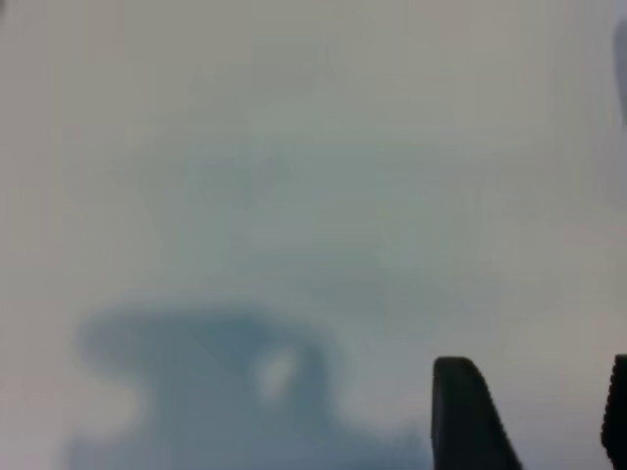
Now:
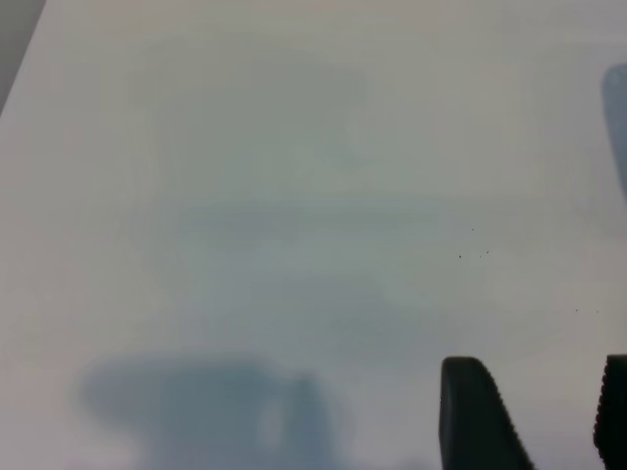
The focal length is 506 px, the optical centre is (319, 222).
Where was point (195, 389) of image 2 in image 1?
[191, 357]
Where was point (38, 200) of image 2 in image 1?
[22, 159]
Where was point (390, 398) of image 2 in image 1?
[390, 366]
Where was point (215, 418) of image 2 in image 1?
[212, 387]
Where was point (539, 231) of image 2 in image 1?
[548, 194]
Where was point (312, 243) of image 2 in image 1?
[310, 206]
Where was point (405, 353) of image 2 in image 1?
[405, 322]
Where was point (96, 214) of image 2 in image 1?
[83, 175]
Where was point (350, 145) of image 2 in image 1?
[351, 100]
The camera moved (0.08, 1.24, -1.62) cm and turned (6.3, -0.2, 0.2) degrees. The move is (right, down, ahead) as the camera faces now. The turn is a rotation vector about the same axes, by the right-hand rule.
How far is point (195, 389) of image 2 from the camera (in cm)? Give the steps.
In image 1: (191, 357)
Lens distortion: small
Corrected for the turn = (191, 357) rotated by (-6.3, 0.2, -0.2) degrees = (189, 419)
Disparity in y = 419 - 389 = 30 px
Pixels from centre = 419 - 222 = 197 px
Depth = (focal length × move down - pixels from centre × move ahead) / disparity = (506 × 1.24 - 197 × (-1.62)) / 30 = (627.44 - (-319.14)) / 30 = 946.58 / 30 = 31.6 cm
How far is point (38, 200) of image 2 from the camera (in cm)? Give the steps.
In image 1: (22, 159)
Lens distortion: small
Corrected for the turn = (22, 159) rotated by (-6.3, 0.2, -0.2) degrees = (26, 216)
Disparity in y = 216 - 200 = 16 px
Pixels from centre = 216 - 222 = -6 px
Depth = (focal length × move down - pixels from centre × move ahead) / disparity = (506 × 1.24 - (-6) × (-1.62)) / 16 = (627.44 - 9.72) / 16 = 617.72 / 16 = 38.6 cm
